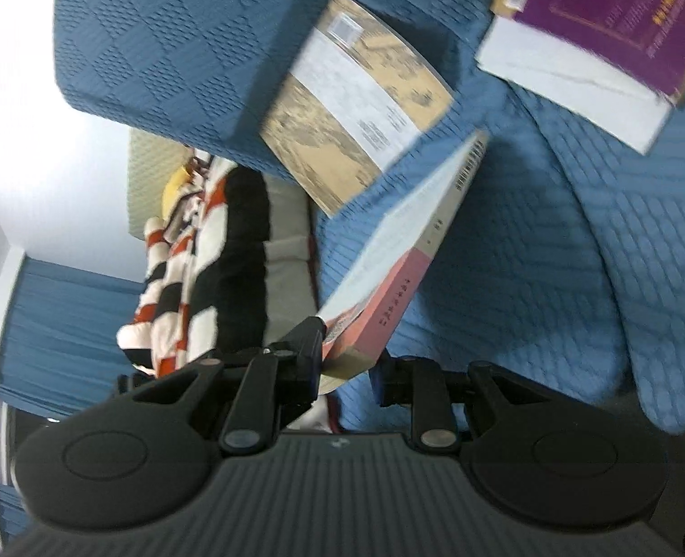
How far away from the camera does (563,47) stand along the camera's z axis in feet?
0.56

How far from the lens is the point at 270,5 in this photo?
0.28 m

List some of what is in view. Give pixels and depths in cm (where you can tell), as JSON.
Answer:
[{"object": "white book", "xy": [571, 95], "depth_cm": 17.3}, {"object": "tan illustrated book", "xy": [359, 100], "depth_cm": 35.8}, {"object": "purple book", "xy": [607, 32]}]

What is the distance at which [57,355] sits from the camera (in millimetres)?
1872

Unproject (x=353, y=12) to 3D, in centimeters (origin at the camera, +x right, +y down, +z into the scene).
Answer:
(1.2, -29.0, 28.7)

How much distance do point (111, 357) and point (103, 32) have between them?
2503mm

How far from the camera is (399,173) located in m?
0.36

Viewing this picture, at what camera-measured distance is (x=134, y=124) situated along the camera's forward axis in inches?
16.64

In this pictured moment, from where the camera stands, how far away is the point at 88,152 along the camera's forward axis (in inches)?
54.11

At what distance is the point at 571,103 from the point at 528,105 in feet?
0.14

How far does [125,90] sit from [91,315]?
97.46 inches

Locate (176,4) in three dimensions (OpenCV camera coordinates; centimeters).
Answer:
(-19.6, -31.9, 26.3)

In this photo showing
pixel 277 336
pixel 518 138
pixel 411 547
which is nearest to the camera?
pixel 411 547

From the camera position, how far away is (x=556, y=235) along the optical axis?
0.618 feet

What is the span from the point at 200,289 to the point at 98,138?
151.9cm

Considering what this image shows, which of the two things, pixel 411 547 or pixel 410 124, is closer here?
pixel 411 547

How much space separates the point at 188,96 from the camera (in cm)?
39.2

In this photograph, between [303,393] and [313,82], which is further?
[313,82]
